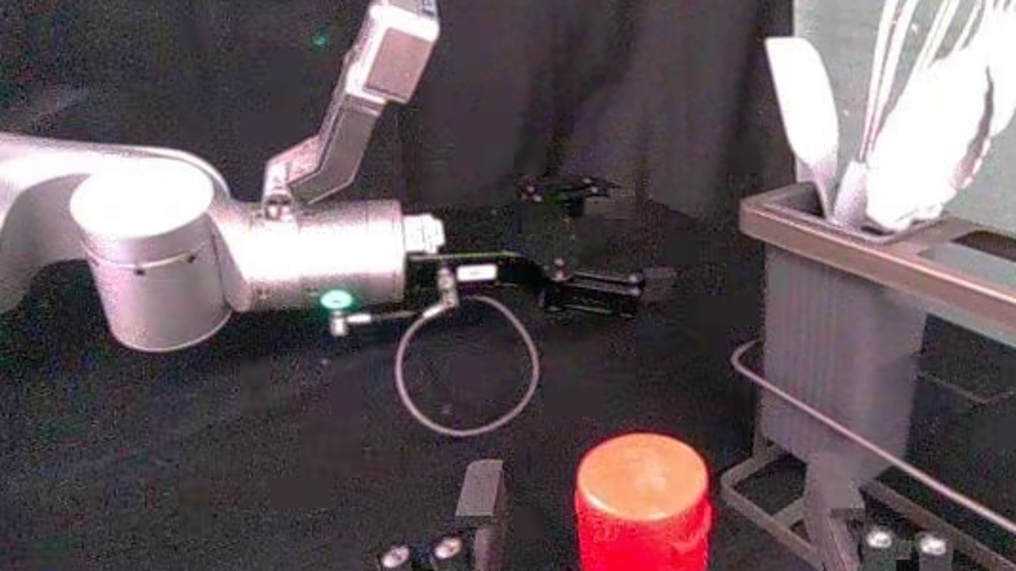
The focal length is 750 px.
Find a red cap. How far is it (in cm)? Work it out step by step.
Position in the image: (644, 518)
Opposite edges: (575, 520), (712, 520)
Size in the image = 712 − 575 = 137 px
Actual size ≈ 3.0 cm
Distance from the camera = focal length × actual size / size in the image = 750 × 3.0 / 137 = 16.4 cm
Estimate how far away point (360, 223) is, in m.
0.394
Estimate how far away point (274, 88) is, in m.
0.783
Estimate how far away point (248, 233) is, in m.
0.374
